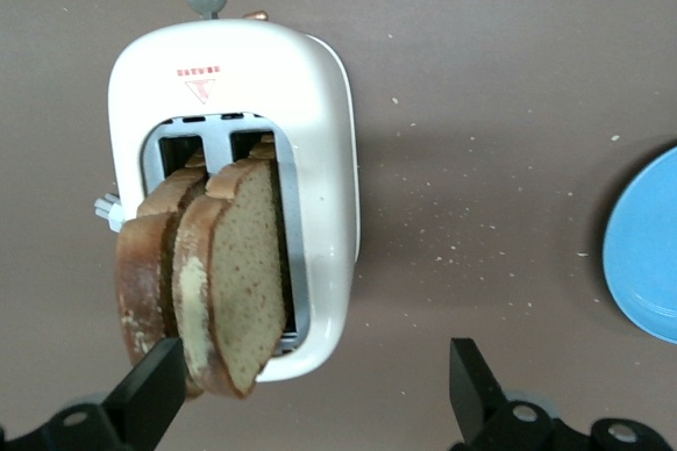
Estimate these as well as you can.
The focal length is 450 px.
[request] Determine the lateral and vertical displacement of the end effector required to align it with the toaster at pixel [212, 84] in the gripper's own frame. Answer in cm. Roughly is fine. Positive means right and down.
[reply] [-6, -10]
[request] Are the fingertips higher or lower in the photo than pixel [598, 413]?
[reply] higher
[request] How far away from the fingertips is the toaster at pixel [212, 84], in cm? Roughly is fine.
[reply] 15
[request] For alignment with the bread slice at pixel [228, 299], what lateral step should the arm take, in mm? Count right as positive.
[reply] -43
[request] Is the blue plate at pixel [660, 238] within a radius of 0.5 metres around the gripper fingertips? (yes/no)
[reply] yes
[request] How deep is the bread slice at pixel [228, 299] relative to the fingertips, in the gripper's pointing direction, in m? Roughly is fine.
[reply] 0.04
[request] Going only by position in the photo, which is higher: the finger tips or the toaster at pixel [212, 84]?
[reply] the toaster at pixel [212, 84]
